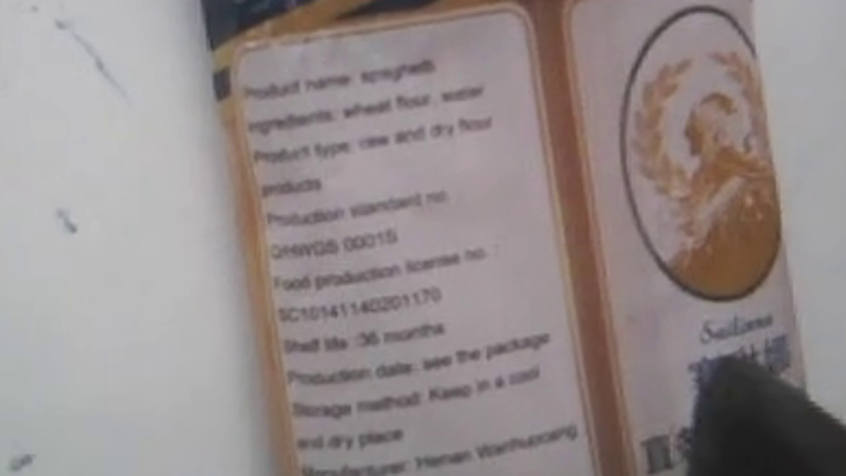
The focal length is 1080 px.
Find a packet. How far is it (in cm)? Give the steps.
Location: (487, 86)
Edge pixels: (245, 231), (771, 165)
Size in pixels = √((771 - 245)² + (231 - 165)²) = 530 px
Actual size ≈ 8.1 cm
Distance from the camera = focal length · actual size / size in pixels = 1080 · 8.1 / 530 = 16.5 cm
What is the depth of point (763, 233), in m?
0.166
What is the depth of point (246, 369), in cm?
16.8
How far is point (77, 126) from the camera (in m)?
0.163
